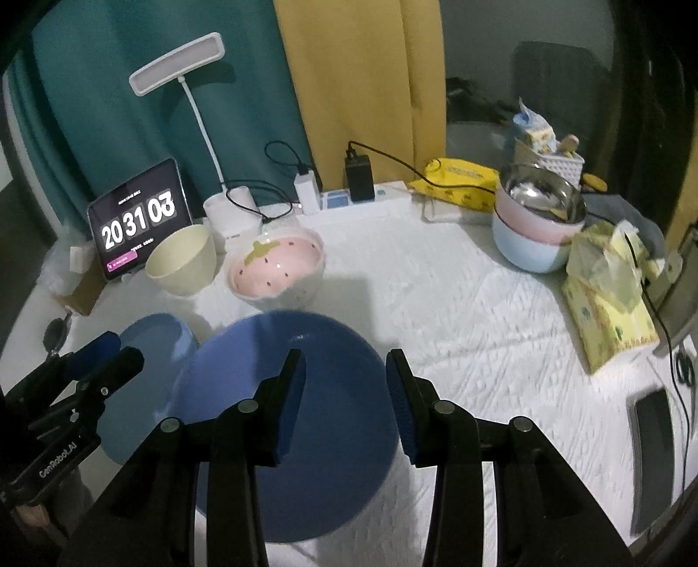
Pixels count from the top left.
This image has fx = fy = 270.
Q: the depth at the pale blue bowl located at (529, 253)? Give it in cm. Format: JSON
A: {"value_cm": 24.1}
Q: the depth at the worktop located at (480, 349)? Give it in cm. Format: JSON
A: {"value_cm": 23.4}
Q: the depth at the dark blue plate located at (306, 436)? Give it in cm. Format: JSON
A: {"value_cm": 20.3}
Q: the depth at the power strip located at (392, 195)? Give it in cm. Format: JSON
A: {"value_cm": 40.9}
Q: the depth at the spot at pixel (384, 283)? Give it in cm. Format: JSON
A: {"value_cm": 31.6}
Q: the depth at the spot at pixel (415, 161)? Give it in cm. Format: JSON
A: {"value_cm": 40.8}
